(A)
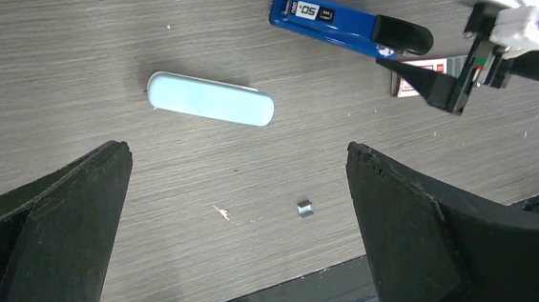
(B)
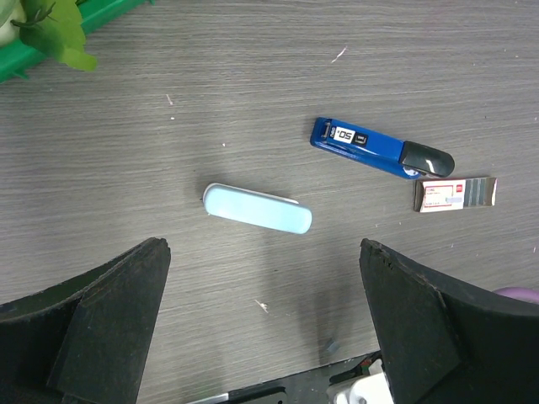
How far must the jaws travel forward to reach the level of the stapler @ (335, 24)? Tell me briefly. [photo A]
18.4cm more.
